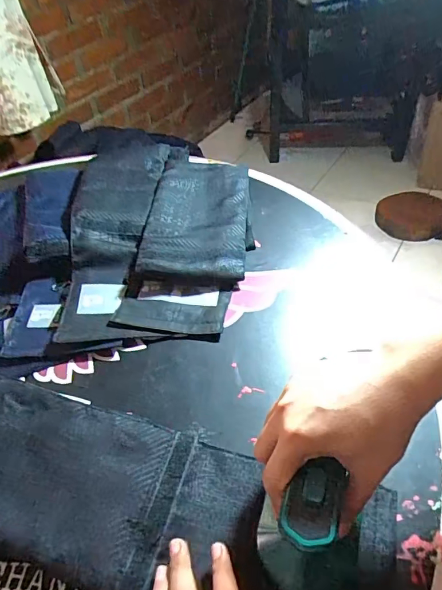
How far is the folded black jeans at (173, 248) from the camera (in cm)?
64.5
